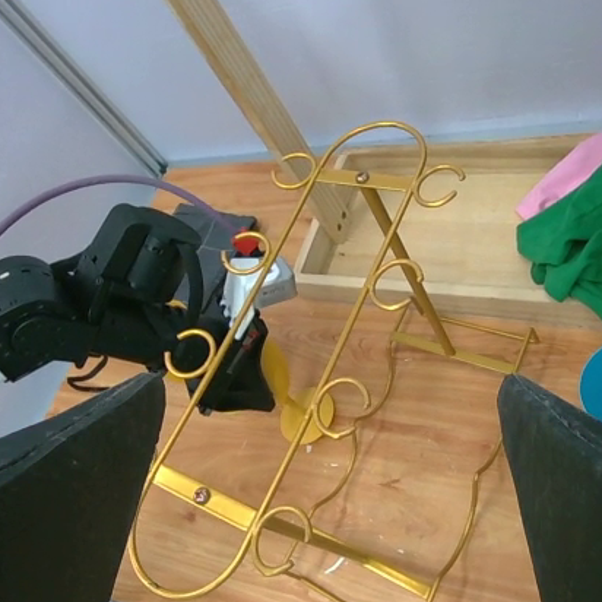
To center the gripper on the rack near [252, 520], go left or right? It's left for the rack near [252, 520].
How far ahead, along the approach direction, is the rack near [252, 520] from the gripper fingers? Estimated 2.9 cm.
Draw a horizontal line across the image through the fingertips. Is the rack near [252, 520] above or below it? The rack near [252, 520] appears below the fingertips in the image.
